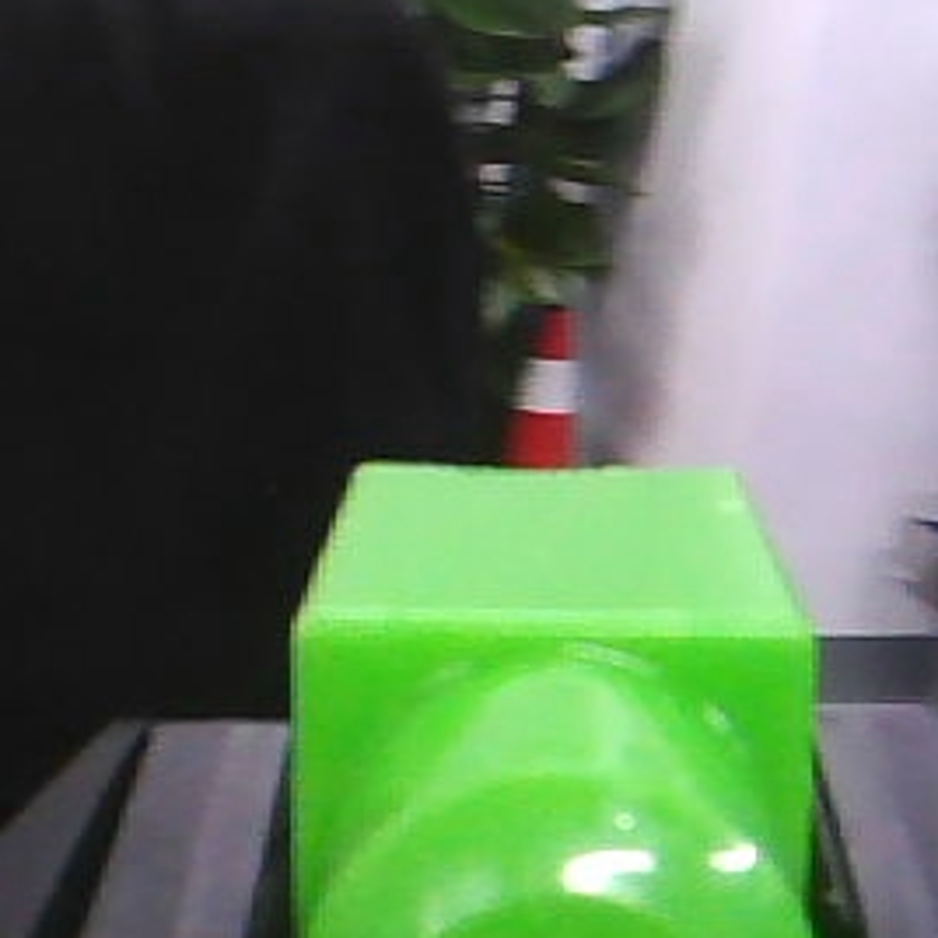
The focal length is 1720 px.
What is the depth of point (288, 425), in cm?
132.5
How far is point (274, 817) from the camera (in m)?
0.094
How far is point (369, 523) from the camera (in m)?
0.107
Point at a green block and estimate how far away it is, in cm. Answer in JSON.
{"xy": [551, 663], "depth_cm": 9.2}
